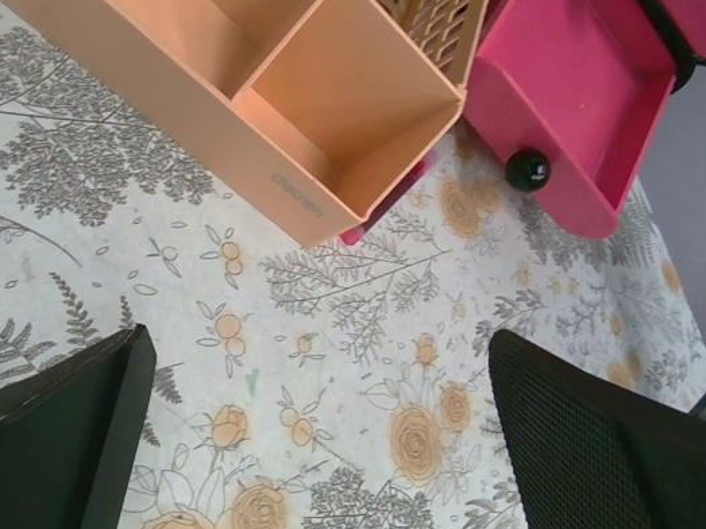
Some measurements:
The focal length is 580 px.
Compared with point column 443, row 521, is point column 132, row 47 farther from the camera? Write 1 for yes and 0 for no.
0

Is point column 124, row 514 nearer to the camera than point column 344, row 472, or the other way round?
I'd say point column 124, row 514.

Could you figure out which of point column 178, row 494 and point column 612, row 181 is farther away?
Point column 612, row 181 lies farther out.

Looking at this photo, what's the depth of point column 226, row 103?
Estimated at 24.2 cm.

